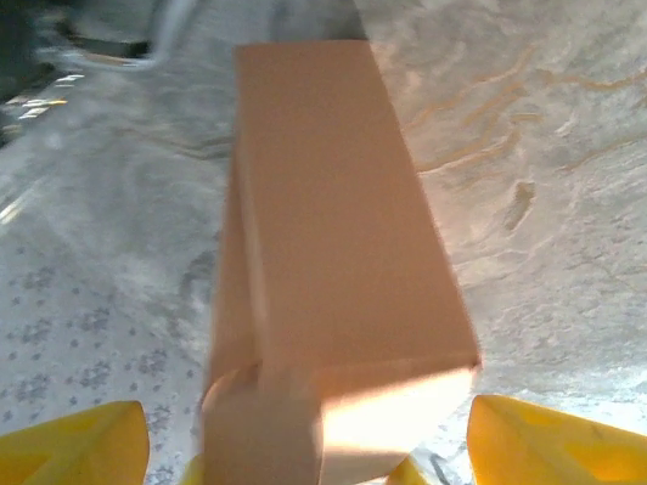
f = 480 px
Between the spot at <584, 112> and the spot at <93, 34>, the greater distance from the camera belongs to the spot at <93, 34>.
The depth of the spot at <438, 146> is 6.3 inches.
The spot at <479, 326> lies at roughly 9.0 inches from the camera.
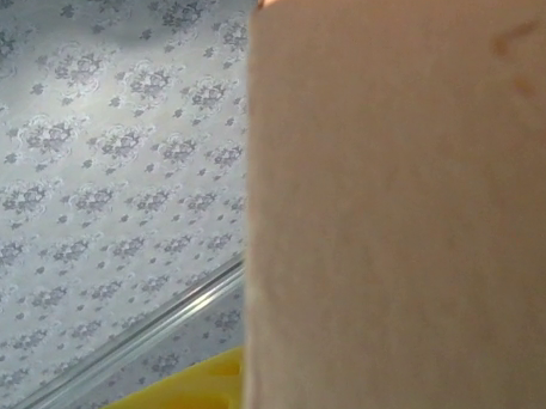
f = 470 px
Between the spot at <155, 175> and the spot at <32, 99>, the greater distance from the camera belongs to the spot at <155, 175>.
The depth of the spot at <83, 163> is 22.2 inches.
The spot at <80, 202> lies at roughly 23.5 inches from the camera.
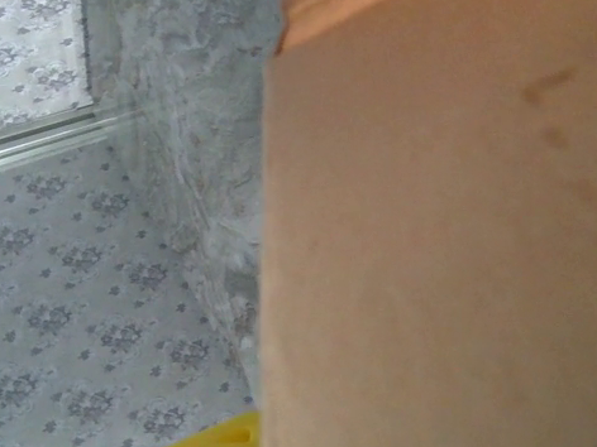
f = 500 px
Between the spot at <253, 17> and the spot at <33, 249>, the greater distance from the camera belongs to the spot at <33, 249>.
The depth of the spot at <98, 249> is 24.8 inches.
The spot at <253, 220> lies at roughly 14.8 inches from the camera.
